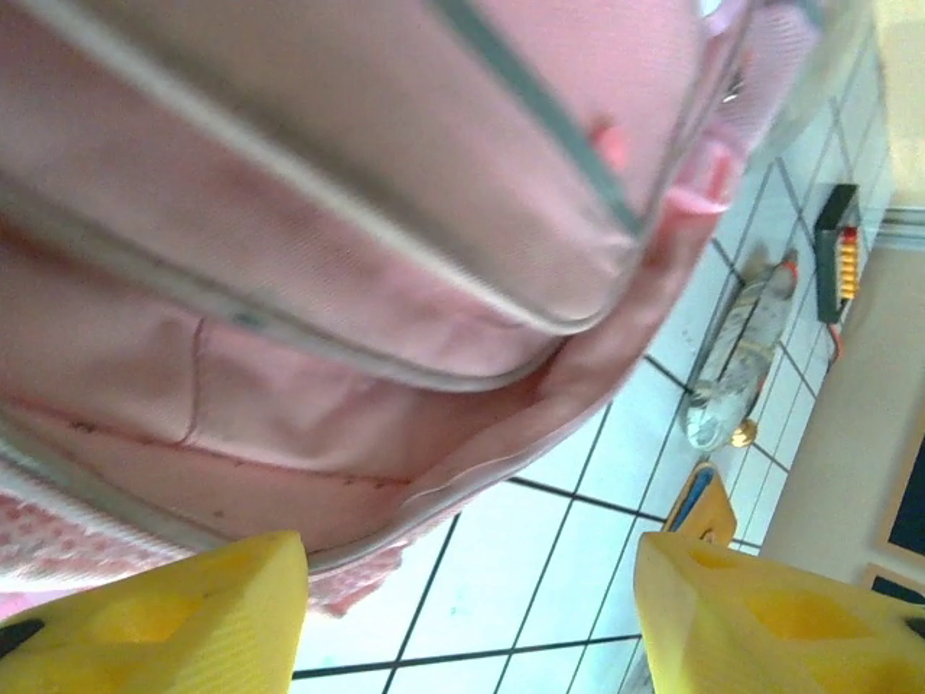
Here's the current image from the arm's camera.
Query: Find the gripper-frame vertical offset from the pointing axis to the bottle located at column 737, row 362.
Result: Move the gripper 11.6 cm down.
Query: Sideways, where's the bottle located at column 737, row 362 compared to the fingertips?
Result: It's 19.5 cm right.
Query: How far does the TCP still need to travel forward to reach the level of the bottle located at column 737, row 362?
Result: About 29.3 cm.
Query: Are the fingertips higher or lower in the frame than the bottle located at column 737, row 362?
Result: In the frame, the fingertips appear lower than the bottle located at column 737, row 362.
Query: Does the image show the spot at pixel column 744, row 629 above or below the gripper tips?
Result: The spot at pixel column 744, row 629 appears below the gripper tips in the image.
